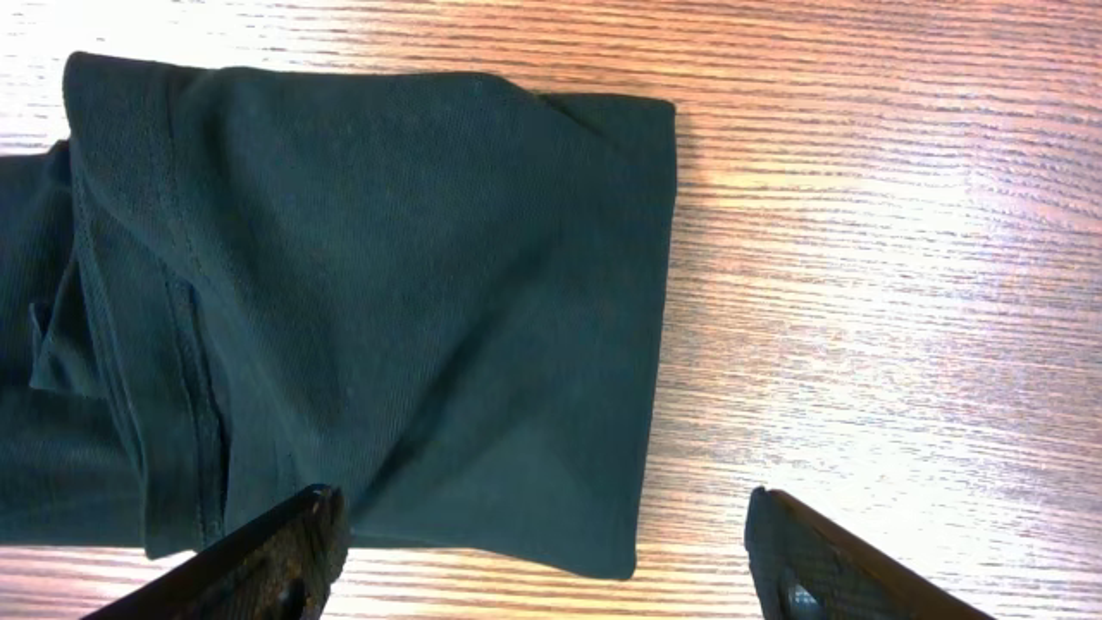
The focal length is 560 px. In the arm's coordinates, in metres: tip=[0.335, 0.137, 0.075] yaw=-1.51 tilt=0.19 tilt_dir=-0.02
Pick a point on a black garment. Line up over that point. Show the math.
Black garment: pixel (334, 278)
Where the gripper would land: (543, 358)
Error right in the picture ≈ -0.063 m
Error up in the picture ≈ 0.025 m
Picture right, in the arm's axes = (cos(yaw), sin(yaw)) = (cos(-1.51), sin(-1.51)) = (0.061, -0.998)
Picture up, in the arm's axes = (-sin(yaw), cos(yaw)) = (0.998, 0.061)
Move = error right · picture right + error up · picture up = -0.063 · (0.061, -0.998) + 0.025 · (0.998, 0.061) = (0.021, 0.064) m
Target = tip + move = (0.335, 0.137) + (0.021, 0.064) = (0.356, 0.201) m
Distance to move = √(0.021² + 0.064²) = 0.067 m
Lined up before moving (within 0.02 m)? 0.067 ≥ 0.02, so no
